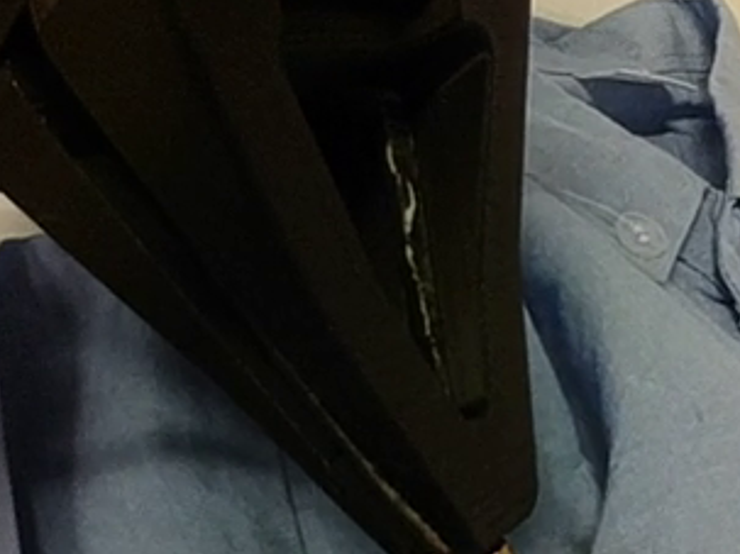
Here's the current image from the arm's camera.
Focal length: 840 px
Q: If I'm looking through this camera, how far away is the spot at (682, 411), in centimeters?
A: 13.3 centimeters
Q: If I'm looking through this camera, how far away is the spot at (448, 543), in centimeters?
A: 9.6 centimeters
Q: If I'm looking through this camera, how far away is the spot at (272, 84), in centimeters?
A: 8.0 centimeters
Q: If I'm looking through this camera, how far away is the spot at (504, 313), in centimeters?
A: 10.5 centimeters
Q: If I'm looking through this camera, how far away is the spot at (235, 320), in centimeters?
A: 9.6 centimeters
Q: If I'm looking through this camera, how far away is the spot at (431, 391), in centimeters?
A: 9.3 centimeters
